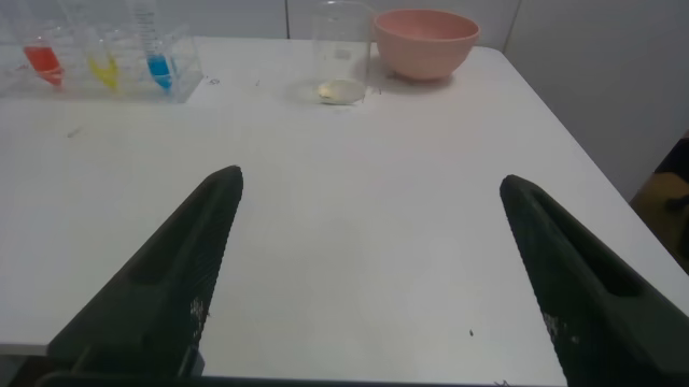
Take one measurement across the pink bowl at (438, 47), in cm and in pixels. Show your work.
True size ≈ 12.5 cm
Edge pixels: (378, 45), (473, 45)
Size in pixels = 473 − 378 = 95 px
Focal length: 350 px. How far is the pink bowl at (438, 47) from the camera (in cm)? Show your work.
Distance from the camera = focal length × true size ÷ size in pixels = 350 × 12.5 ÷ 95 = 46.1 cm
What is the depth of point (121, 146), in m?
0.38
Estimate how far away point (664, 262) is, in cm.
27.9
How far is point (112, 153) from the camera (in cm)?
36.9
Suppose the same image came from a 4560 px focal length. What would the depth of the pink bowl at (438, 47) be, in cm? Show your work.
Distance from the camera = focal length × true size ÷ size in pixels = 4560 × 12.5 ÷ 95 = 600.0 cm
